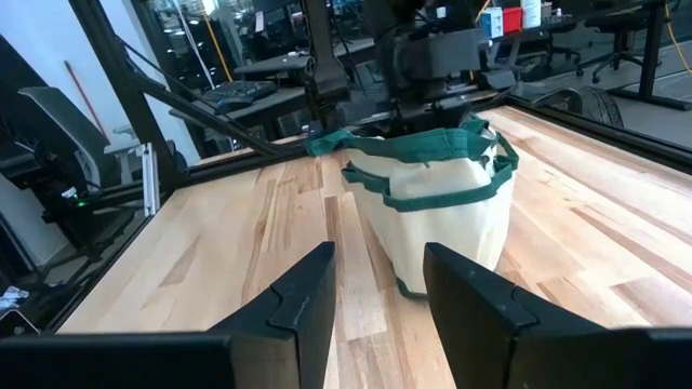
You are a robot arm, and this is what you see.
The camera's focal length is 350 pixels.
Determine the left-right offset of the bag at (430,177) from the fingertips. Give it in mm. 44 mm right
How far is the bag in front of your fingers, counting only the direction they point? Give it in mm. approx. 133 mm
